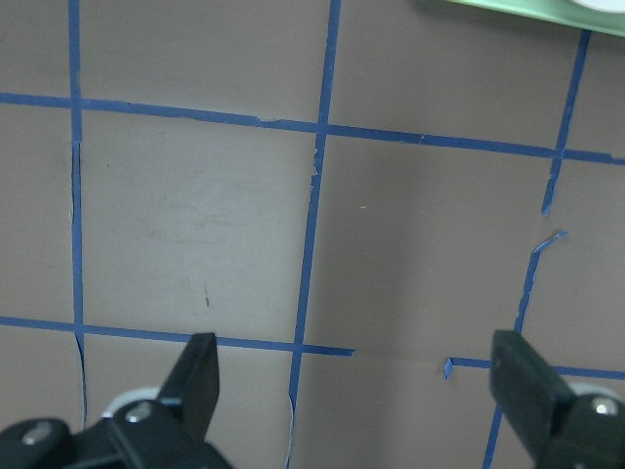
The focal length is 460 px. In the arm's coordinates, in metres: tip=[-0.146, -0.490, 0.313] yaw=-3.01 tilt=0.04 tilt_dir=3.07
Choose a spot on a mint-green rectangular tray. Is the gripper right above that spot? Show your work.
Mint-green rectangular tray: pixel (587, 15)
Spot straight below the gripper: (327, 205)
Offset right in the image: about 0.242 m
Offset up in the image: about 0.177 m
Image right, in the arm's axes = (cos(yaw), sin(yaw)) = (cos(-3.01), sin(-3.01)) = (-0.991, -0.131)
Image up, in the arm's axes = (-sin(yaw), cos(yaw)) = (0.131, -0.991)
Move = offset right * image right + offset up * image up = 0.242 * (-0.991, -0.131) + 0.177 * (0.131, -0.991) = (-0.217, -0.207) m
New position = tip + move = (-0.146, -0.490) + (-0.217, -0.207) = (-0.363, -0.697) m
Distance to move = sqrt((-0.217)^2 + (-0.207)^2) = 0.300 m
Lined up (within 0.02 m)? 0.300 >= 0.02, so no
